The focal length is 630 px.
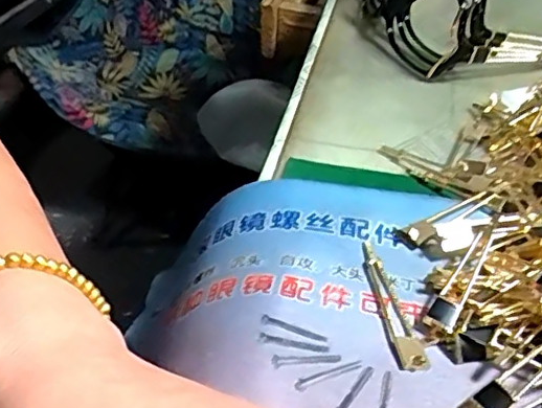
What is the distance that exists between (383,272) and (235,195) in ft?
0.28

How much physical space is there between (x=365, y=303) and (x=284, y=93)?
40.6 cm

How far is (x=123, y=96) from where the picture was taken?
115.8 cm

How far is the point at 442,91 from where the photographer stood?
38.6 centimetres

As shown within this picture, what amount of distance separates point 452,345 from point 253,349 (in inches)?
2.98

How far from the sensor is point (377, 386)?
0.737ft

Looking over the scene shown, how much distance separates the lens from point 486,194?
0.30 metres

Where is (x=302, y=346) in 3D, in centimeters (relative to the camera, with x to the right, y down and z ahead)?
(1.2, 5.2, 23.0)

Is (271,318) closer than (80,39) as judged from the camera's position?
Yes

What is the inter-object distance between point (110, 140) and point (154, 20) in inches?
12.25

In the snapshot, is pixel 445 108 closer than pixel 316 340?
No

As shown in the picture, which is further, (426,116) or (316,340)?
(426,116)

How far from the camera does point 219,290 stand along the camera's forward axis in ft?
0.86

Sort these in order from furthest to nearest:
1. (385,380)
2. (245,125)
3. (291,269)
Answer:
(245,125) > (291,269) > (385,380)

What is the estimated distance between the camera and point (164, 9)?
1.29 m

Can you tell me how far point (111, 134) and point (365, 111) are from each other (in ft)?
2.69

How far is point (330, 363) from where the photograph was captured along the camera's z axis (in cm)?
22.8

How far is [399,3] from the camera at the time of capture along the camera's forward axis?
0.43m

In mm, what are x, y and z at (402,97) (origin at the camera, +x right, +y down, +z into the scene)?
(80, -65, 381)

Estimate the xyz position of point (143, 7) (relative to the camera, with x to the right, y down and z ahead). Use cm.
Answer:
(-25.7, -39.7, 126.9)

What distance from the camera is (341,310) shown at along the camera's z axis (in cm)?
24.9

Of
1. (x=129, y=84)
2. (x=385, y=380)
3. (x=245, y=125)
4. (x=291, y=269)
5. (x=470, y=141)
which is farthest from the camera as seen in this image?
(x=129, y=84)

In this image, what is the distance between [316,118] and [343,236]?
10.3 centimetres
